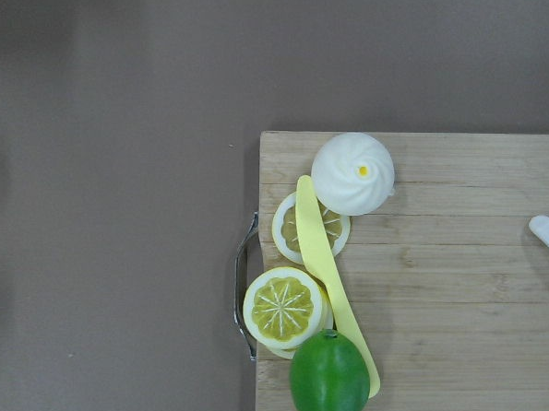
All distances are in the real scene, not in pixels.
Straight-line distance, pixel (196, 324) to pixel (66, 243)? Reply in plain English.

The estimated distance from pixel (66, 243) to pixel (196, 324) is 0.120 metres.

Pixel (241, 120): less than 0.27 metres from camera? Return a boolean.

false

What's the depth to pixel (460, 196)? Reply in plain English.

The range from the camera to pixel (460, 196) is 0.332 metres.

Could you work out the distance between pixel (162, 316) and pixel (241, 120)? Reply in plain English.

Straight-line distance, pixel (162, 316) to pixel (241, 120): 0.167 metres.

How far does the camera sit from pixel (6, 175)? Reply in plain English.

Pixel (6, 175) sits 0.335 metres from the camera.

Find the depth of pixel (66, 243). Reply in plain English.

Pixel (66, 243) appears at a camera distance of 0.336 metres.

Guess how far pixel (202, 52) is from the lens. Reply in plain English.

Pixel (202, 52) is at a depth of 0.342 metres.

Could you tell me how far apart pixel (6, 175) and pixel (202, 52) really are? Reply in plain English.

Going straight from pixel (6, 175) to pixel (202, 52) covers 0.182 metres.

